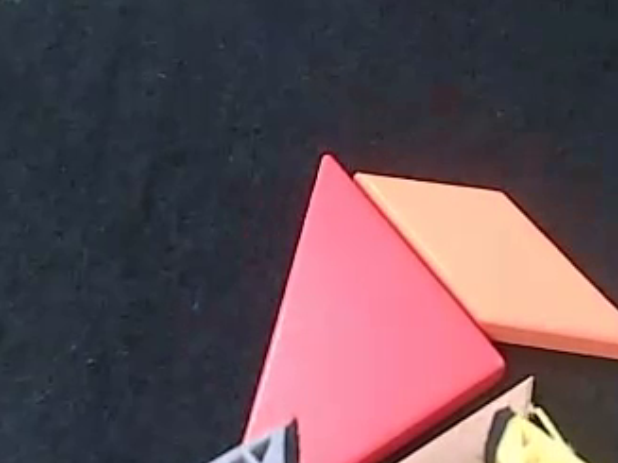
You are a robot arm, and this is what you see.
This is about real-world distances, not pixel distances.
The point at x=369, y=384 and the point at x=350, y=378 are 0.4 centimeters apart.
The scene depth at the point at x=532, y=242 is 18.5 centimeters.
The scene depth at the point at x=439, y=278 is 18.2 centimeters.
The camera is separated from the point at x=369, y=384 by 16.6 centimeters.
